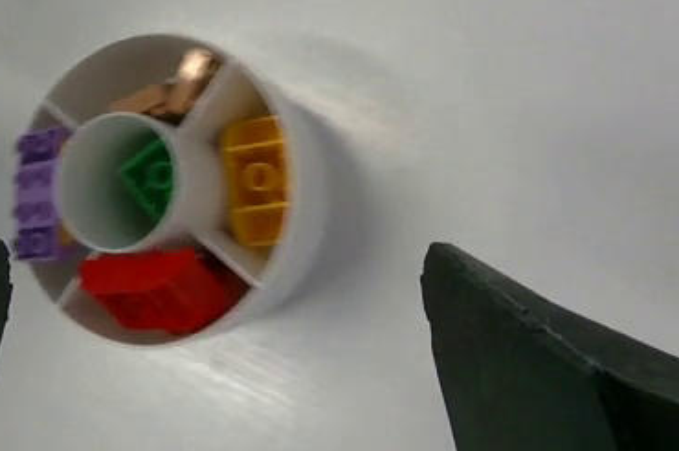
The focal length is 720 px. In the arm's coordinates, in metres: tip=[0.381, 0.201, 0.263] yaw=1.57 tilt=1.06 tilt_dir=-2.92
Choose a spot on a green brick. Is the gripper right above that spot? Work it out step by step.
Green brick: pixel (145, 178)
Where the gripper would land: (406, 265)
Gap right in the picture ≈ -0.112 m
Gap up in the picture ≈ 0.042 m
Picture right, in the arm's axes = (cos(yaw), sin(yaw)) = (cos(1.57), sin(1.57)) = (0.001, 1.000)
Picture up, in the arm's axes = (-sin(yaw), cos(yaw)) = (-1.000, 0.001)
Move = gap right × picture right + gap up × picture up = -0.112 × (0.001, 1.000) + 0.042 × (-1.000, 0.001) = (-0.042, -0.112) m
Goal = tip + move = (0.381, 0.201) + (-0.042, -0.112) = (0.339, 0.089) m
Distance to move = √((-0.042)² + (-0.112)²) = 0.120 m
Lined up (within 0.02 m)? 0.120 ≥ 0.02, so no
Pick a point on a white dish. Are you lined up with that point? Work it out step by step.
White dish: pixel (307, 193)
Where the gripper would land: (406, 265)
Gap right in the picture ≈ -0.032 m
Gap up in the picture ≈ 0.032 m
Picture right, in the arm's axes = (cos(yaw), sin(yaw)) = (cos(1.57), sin(1.57)) = (0.001, 1.000)
Picture up, in the arm's axes = (-sin(yaw), cos(yaw)) = (-1.000, 0.001)
Move = gap right × picture right + gap up × picture up = -0.032 × (0.001, 1.000) + 0.032 × (-1.000, 0.001) = (-0.032, -0.032) m
Goal = tip + move = (0.381, 0.201) + (-0.032, -0.032) = (0.349, 0.169) m
Distance to move = √((-0.032)² + (-0.032)²) = 0.045 m
Lined up (within 0.02 m)? 0.045 ≥ 0.02, so no
